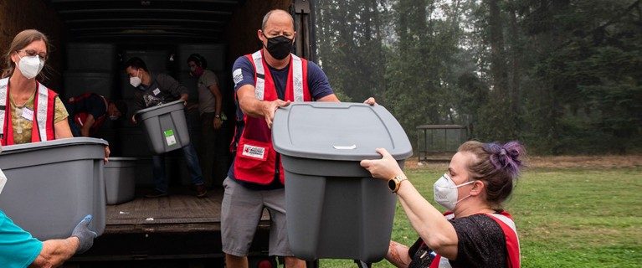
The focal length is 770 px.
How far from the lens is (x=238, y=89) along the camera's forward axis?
368 cm

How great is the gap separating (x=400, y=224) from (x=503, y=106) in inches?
918

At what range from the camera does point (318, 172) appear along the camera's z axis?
287 cm

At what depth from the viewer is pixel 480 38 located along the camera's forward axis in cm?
4450

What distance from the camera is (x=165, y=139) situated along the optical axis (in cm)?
655

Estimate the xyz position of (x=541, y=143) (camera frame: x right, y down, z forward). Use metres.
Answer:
(8.33, 0.36, 29.31)

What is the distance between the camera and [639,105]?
86.4 feet

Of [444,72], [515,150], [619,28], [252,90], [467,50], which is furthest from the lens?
[467,50]

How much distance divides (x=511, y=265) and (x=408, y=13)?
121 ft

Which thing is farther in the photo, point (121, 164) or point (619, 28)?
point (619, 28)

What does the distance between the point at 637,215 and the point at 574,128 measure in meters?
18.6

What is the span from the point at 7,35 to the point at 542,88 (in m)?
28.9

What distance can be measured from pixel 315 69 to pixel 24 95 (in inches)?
57.2

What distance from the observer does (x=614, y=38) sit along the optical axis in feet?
92.9

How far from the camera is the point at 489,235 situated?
101 inches

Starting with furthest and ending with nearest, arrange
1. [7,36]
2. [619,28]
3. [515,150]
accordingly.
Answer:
1. [619,28]
2. [7,36]
3. [515,150]

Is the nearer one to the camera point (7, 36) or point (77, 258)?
point (77, 258)

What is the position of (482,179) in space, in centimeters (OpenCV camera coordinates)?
(56, 16, 271)

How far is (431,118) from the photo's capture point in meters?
37.8

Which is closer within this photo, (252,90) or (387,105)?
(252,90)

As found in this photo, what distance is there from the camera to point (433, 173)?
19188 millimetres

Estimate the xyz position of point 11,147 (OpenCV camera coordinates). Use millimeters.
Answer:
(-1235, 55, 3090)

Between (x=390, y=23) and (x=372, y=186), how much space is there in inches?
1727
